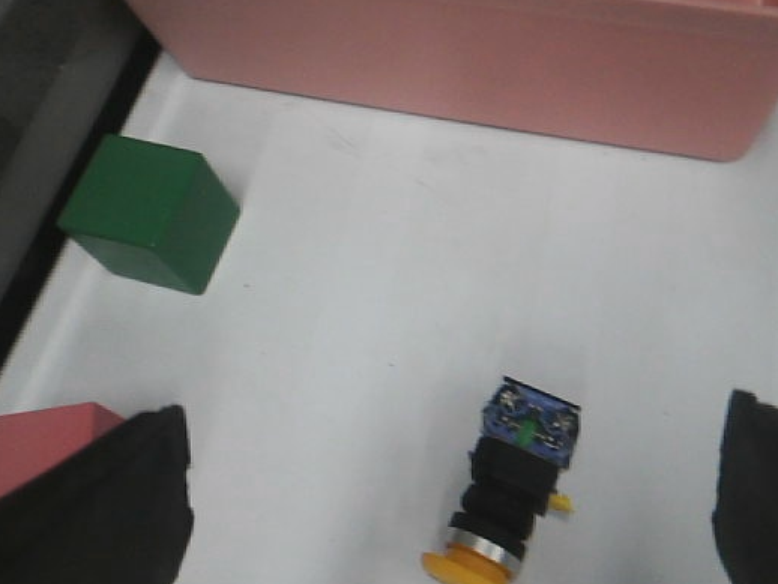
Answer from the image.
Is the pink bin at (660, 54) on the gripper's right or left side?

right

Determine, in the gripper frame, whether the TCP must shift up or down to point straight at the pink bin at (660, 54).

up

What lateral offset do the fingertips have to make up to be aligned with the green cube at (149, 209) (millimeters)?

left by 119 millimeters

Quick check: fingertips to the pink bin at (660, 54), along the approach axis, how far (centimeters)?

19.9 centimeters

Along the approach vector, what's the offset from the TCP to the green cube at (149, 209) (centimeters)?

20.1 centimeters

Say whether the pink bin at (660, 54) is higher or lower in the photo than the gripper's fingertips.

higher

